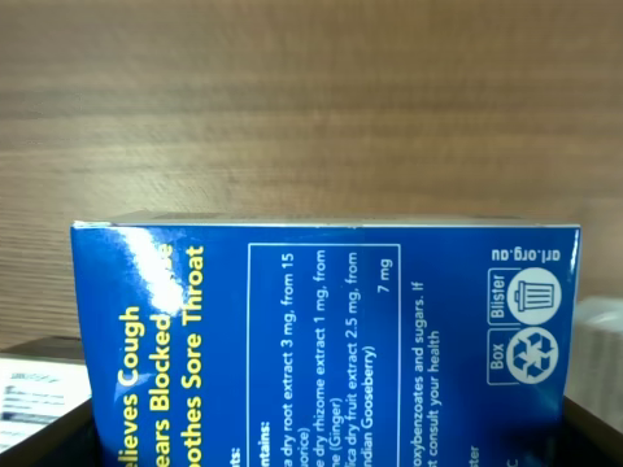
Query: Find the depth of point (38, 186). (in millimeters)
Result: 204 millimeters
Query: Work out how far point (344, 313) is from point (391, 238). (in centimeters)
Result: 1.4 centimeters
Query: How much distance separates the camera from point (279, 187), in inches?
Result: 7.7 inches
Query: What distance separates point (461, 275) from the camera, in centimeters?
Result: 6.5 centimeters
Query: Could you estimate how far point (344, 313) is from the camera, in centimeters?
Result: 6.5 centimeters
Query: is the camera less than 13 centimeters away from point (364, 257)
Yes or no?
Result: Yes
